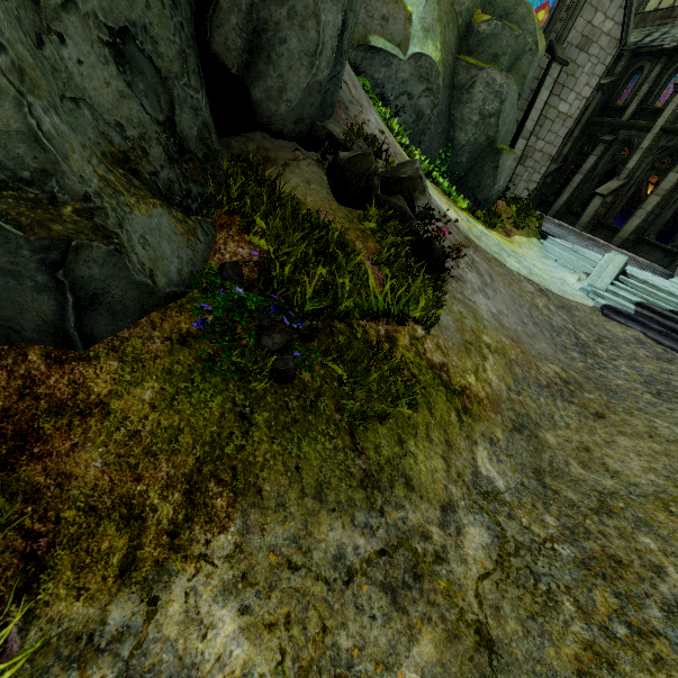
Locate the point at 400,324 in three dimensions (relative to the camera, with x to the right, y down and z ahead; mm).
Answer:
(621, -146, 3642)

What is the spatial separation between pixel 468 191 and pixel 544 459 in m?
11.7

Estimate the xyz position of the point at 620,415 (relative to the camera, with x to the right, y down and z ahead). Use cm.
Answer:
(449, 122, 579)

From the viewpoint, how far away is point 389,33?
10193 millimetres

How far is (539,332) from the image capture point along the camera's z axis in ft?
25.0

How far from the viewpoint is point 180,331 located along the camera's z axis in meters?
2.87

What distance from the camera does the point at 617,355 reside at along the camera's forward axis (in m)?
8.21

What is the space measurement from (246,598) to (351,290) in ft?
7.14

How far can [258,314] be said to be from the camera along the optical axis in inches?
127

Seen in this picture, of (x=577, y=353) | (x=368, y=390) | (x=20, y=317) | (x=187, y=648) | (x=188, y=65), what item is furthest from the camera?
(x=577, y=353)

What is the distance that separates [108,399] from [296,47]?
15.3 feet

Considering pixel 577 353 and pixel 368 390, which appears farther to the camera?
pixel 577 353

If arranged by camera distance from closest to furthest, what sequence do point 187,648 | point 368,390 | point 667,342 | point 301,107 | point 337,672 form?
point 187,648
point 337,672
point 368,390
point 301,107
point 667,342

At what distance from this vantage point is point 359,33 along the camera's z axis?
9.86 m

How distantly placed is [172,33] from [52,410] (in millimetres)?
4044

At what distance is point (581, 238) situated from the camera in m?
18.8

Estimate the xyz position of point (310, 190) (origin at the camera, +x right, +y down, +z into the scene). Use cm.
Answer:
(-40, -209, 510)

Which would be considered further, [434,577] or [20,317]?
[434,577]

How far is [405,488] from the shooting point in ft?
10.2

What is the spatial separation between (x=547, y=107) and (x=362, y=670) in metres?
21.5

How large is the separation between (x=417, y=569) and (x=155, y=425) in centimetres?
217

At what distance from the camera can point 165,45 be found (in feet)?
12.3
